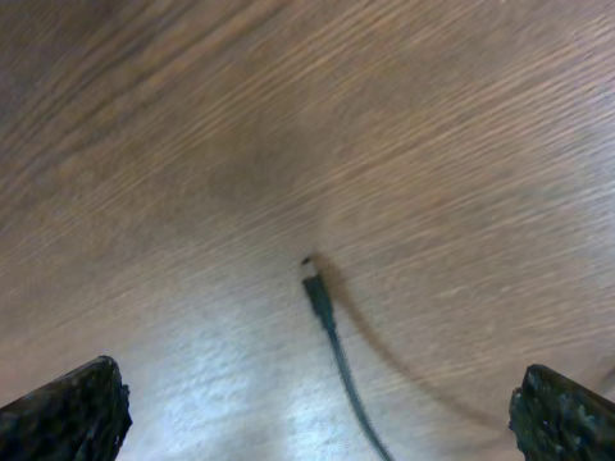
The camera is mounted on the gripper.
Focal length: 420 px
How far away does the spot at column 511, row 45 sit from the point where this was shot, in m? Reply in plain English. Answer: The camera is separated from the spot at column 511, row 45 by 0.139 m.
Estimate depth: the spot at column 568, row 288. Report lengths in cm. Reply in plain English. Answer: The distance from the camera to the spot at column 568, row 288 is 16.1 cm.
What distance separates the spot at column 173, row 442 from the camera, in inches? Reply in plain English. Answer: The depth of the spot at column 173, row 442 is 10.5 in.
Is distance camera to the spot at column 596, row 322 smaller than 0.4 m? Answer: Yes
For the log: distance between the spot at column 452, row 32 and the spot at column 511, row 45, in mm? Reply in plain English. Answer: A straight line from the spot at column 452, row 32 to the spot at column 511, row 45 would be 21 mm long.
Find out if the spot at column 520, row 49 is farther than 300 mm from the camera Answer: No
